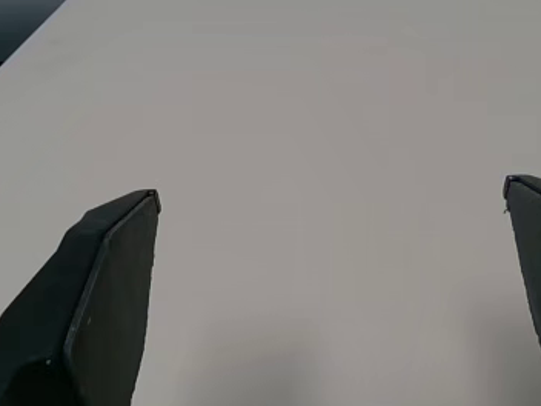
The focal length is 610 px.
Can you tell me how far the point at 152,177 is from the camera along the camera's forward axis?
10.49 inches

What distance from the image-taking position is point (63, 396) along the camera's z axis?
0.265 ft

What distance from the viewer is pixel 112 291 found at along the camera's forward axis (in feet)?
0.323

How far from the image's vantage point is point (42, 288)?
3.54 inches

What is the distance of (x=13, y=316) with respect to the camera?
0.278 ft

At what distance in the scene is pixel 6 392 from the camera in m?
0.073

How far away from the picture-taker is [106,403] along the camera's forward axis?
9.1 centimetres
